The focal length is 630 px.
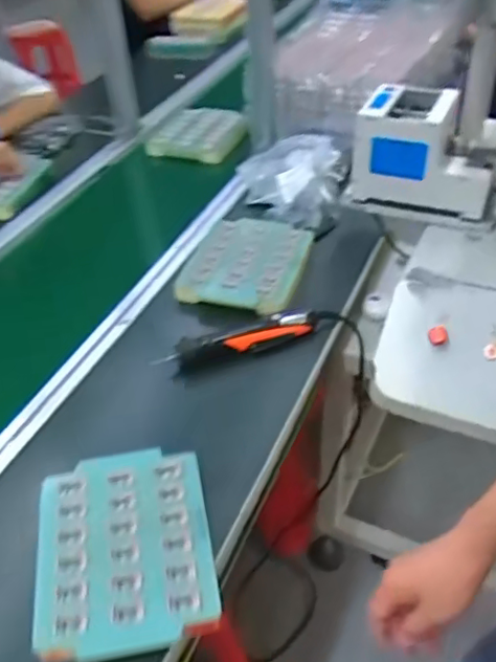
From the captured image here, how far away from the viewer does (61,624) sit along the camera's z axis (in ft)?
1.92

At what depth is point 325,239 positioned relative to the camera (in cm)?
109.8

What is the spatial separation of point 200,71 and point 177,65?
0.232 feet

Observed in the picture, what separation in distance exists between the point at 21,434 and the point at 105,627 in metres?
0.31

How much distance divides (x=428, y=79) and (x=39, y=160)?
3.191 feet

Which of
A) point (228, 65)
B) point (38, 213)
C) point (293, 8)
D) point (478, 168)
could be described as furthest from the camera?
point (293, 8)

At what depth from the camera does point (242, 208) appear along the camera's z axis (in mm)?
1181

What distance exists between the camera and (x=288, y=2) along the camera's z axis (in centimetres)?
216.3

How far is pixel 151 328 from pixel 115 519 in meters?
0.36

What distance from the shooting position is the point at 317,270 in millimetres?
1069

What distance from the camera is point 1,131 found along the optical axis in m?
1.52

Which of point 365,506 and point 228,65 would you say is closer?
point 365,506

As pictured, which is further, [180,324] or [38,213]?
[38,213]

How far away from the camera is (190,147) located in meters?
1.42

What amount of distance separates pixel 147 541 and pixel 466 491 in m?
0.86

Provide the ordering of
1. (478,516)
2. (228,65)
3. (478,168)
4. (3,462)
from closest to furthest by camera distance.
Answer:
1. (478,516)
2. (3,462)
3. (478,168)
4. (228,65)

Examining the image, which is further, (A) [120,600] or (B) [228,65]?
(B) [228,65]

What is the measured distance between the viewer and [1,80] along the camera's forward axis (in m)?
1.45

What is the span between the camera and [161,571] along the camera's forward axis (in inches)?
24.81

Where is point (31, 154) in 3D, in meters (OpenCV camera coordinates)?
(-0.463, -0.377, 1.333)

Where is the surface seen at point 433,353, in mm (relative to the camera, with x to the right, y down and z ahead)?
(244, 30, 837)

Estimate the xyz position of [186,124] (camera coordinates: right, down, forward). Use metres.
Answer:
(-0.140, -0.470, 1.437)

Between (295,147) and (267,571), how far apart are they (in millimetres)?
889
